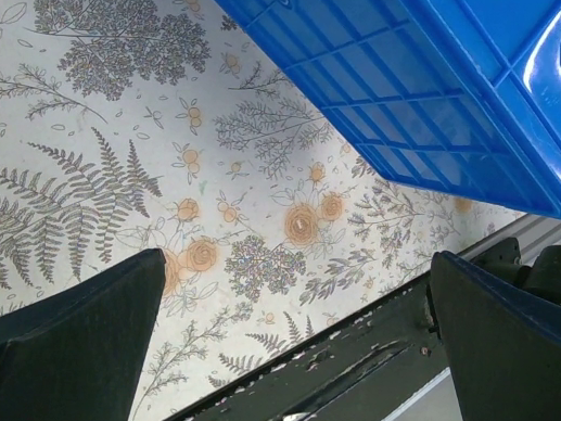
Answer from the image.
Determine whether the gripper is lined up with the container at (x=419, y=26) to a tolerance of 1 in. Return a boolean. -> false
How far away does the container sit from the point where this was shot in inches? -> 7.1 in
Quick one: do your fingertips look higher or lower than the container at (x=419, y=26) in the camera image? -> lower
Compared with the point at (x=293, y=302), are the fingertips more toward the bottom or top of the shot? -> top
